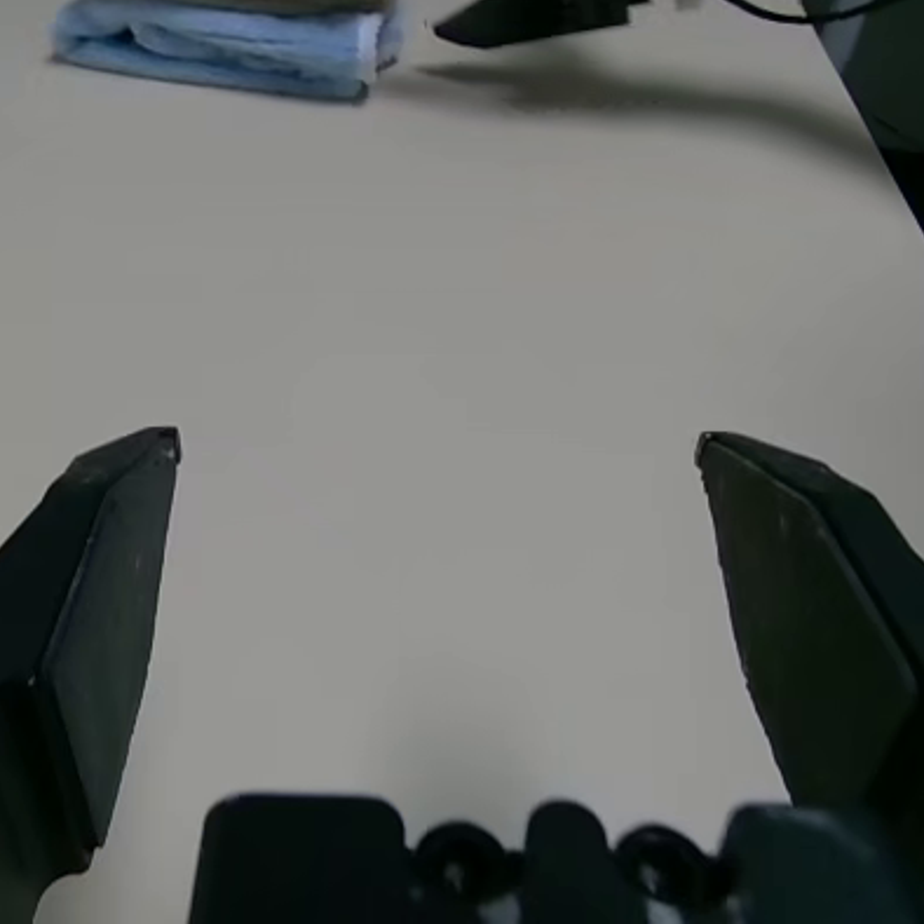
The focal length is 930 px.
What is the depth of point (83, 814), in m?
0.084
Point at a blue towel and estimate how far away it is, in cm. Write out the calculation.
Location: (322, 55)
Edges: (224, 86), (229, 11)
Size in pixels = √((229 − 224)² + (86 − 11)²) = 75 px
Physical size ≈ 4.0 cm
Distance = focal length × physical size ÷ size in pixels = 930 × 4.0 ÷ 75 = 49.6 cm
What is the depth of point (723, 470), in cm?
11.1
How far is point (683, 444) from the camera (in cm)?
28.2
